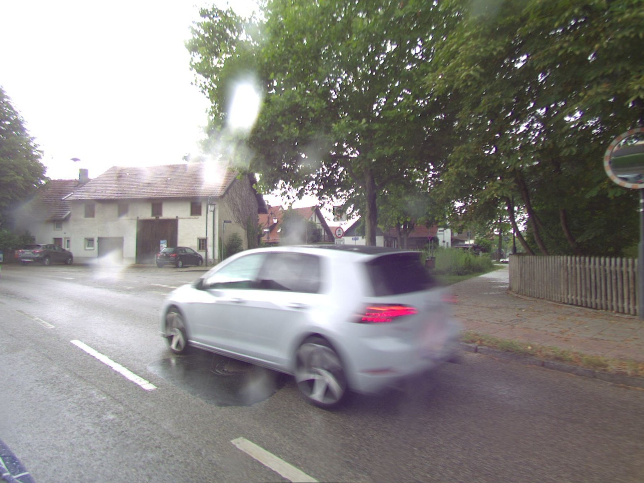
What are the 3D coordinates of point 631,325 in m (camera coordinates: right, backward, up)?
(4.97, -6.66, -1.31)

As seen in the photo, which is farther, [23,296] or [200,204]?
[200,204]

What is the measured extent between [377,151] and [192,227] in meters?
24.0

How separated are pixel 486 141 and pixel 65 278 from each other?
19326 mm

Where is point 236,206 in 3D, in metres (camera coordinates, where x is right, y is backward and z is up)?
(-7.48, -34.79, 2.96)

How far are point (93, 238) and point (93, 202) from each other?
2.96 meters

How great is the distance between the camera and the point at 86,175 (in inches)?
1497

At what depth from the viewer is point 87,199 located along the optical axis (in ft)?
105

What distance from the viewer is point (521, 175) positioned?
9.20 m

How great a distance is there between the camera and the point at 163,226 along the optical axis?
31.6 meters

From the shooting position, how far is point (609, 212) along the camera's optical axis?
10818 mm

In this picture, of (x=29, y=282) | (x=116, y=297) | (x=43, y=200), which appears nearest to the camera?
(x=116, y=297)

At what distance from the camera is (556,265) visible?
9.04 m

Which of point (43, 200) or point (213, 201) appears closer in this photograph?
point (213, 201)

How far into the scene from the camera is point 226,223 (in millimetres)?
28433

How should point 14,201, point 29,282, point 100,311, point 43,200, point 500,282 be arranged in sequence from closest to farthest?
point 500,282 → point 100,311 → point 29,282 → point 14,201 → point 43,200

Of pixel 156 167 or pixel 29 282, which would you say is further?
pixel 156 167

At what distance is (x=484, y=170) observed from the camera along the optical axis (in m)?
8.86

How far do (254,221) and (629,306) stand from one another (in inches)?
1366

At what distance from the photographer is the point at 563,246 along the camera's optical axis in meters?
10.7

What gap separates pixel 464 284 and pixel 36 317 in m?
9.06

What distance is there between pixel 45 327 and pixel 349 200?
1466 centimetres

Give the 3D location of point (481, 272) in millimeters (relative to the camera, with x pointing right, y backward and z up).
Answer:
(1157, -2969, -220)
